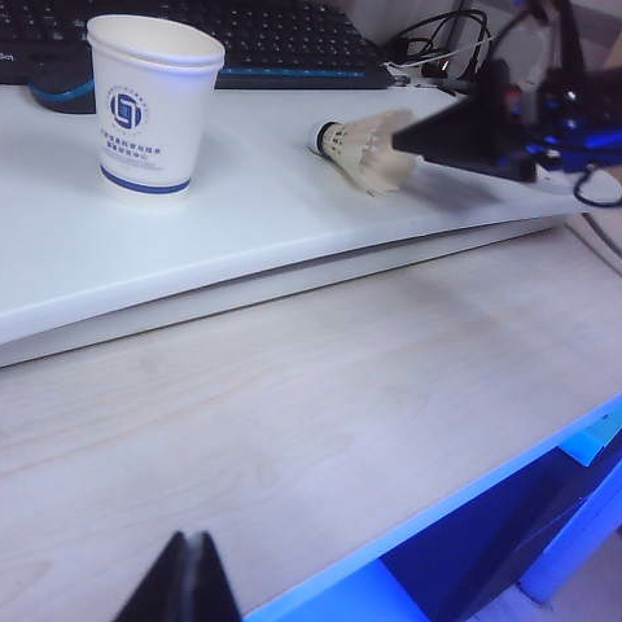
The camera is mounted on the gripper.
| claw alignment to the cup (m; positive means left and down) | +0.040, -0.045 |
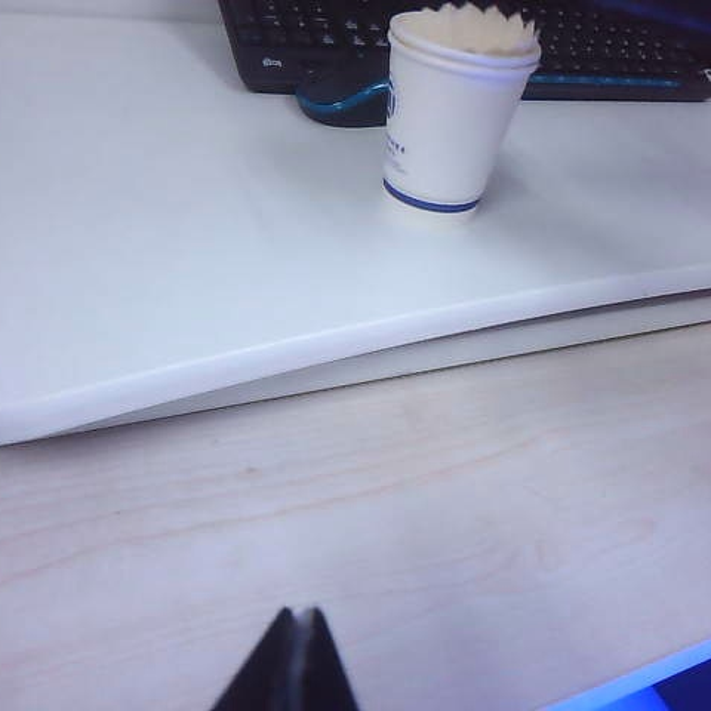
| claw alignment to the cup (m; positive means left and down) | -0.044, -0.036 |
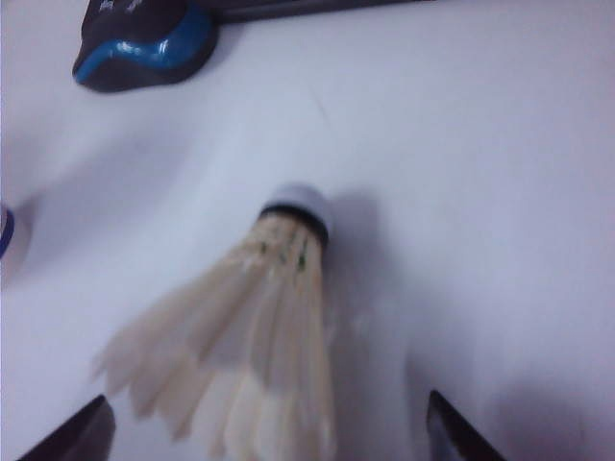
| claw alignment to the blue mouse (m; use signs: + is left and down) | +0.090, -0.043 |
